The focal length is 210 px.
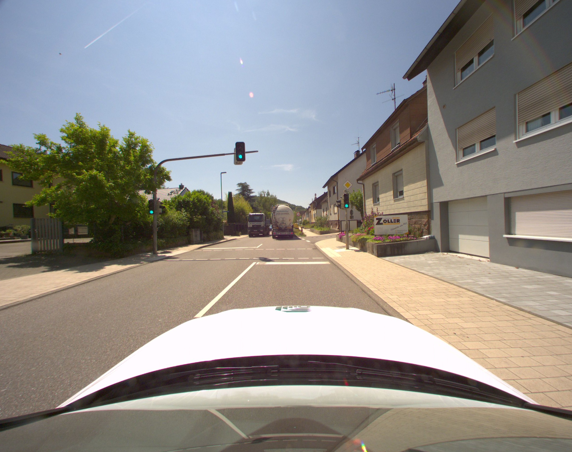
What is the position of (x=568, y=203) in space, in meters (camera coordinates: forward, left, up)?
(4.91, -6.38, 0.49)

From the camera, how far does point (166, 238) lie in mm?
15255

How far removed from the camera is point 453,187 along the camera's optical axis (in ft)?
26.8

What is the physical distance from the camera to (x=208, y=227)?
68.9ft

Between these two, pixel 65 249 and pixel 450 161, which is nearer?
pixel 450 161

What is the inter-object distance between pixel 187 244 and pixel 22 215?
16.2m

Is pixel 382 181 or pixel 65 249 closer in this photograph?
pixel 65 249

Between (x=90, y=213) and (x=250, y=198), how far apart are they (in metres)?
62.8

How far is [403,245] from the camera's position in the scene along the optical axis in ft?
30.6

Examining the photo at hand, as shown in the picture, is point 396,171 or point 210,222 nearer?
point 396,171

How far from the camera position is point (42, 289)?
5454 mm

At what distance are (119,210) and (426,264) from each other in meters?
14.3

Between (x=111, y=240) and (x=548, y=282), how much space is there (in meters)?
16.0

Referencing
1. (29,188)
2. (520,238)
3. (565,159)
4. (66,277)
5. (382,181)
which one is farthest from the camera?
(29,188)

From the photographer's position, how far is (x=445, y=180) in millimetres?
8602

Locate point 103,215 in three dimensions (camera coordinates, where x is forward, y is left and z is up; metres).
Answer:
(11.37, 9.91, 0.49)

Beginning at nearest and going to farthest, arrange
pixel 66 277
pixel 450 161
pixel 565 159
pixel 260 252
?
pixel 565 159 → pixel 66 277 → pixel 450 161 → pixel 260 252

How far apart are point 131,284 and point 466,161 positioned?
11386 mm

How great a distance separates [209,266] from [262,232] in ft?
74.6

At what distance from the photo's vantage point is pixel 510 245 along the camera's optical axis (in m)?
6.14

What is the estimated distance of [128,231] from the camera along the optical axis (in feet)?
41.3

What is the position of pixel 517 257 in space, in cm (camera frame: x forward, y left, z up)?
(595, -633, -90)

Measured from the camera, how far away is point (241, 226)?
36.8 m
